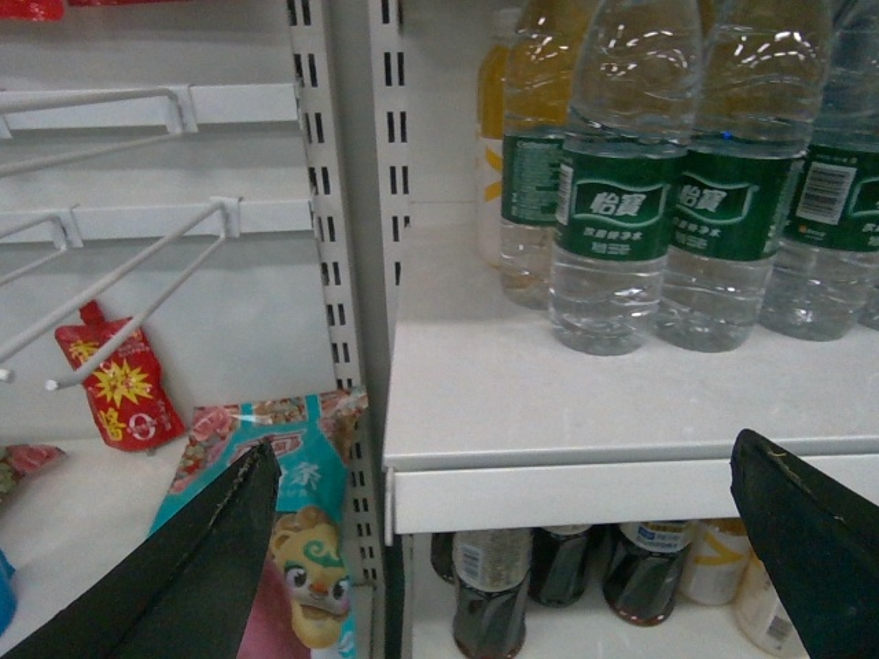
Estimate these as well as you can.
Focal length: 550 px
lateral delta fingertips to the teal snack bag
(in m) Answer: Left: 0.12 m.
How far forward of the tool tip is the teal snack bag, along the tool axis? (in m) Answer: Approximately 0.17 m.
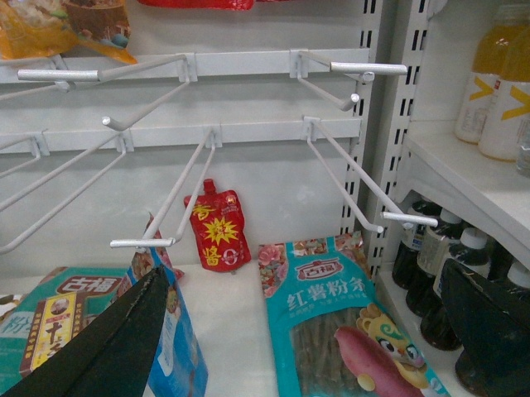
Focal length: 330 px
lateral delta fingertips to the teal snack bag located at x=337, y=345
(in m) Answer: Right: 0.08 m.
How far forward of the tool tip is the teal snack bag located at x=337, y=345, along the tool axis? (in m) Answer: Approximately 0.20 m.
